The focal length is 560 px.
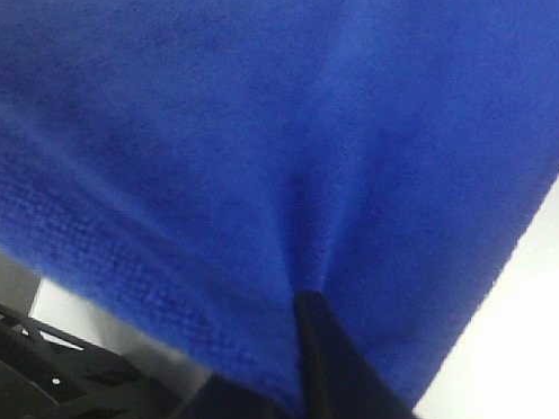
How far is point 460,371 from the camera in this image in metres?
0.336

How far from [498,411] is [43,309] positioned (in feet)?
1.101

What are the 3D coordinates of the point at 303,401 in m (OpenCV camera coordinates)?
(0.004, 0.030, 0.088)

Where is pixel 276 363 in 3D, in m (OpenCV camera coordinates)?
(0.000, 0.024, 0.091)

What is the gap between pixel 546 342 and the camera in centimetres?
31.4

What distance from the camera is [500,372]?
32.7 centimetres

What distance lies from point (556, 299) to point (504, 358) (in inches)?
1.80

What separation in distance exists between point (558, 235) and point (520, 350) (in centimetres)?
6.9

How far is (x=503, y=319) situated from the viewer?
0.320 m

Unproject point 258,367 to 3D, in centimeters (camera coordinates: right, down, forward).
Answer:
(-0.3, 2.4, 8.7)

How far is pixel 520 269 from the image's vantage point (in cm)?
31.1

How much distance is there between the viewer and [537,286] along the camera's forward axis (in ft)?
1.015

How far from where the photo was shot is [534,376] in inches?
12.60

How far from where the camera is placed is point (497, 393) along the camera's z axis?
12.99 inches

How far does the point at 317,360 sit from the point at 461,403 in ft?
0.934

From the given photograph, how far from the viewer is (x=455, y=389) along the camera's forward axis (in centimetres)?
33.9

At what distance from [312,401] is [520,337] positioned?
27.3 centimetres
